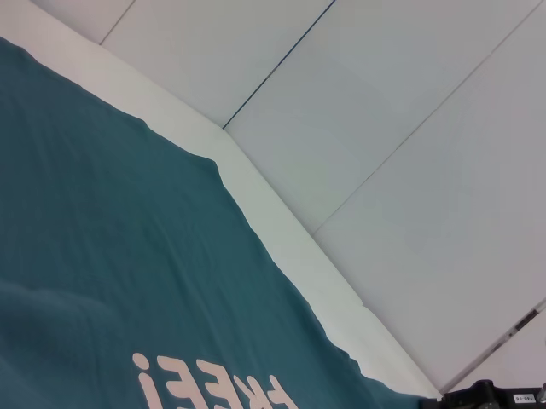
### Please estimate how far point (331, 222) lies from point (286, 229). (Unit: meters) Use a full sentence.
From point (331, 222) to point (286, 229) it is 0.155 metres.

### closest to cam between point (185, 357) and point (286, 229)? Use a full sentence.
For point (185, 357) versus point (286, 229), closer to the camera is point (185, 357).

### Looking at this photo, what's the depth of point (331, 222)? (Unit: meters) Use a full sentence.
Relative to the camera, point (331, 222) sits at a depth of 1.081 metres.

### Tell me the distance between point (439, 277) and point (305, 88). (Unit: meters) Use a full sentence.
Measured point to point, point (439, 277) and point (305, 88) are 0.530 metres apart.

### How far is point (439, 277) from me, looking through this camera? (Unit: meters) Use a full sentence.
Point (439, 277) appears at a camera distance of 0.927 metres.

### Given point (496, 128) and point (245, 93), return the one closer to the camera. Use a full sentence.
Checking point (496, 128) against point (245, 93), the one with less depth is point (496, 128).

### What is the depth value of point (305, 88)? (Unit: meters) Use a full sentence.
The z-distance from the camera to point (305, 88) is 1.199 metres.

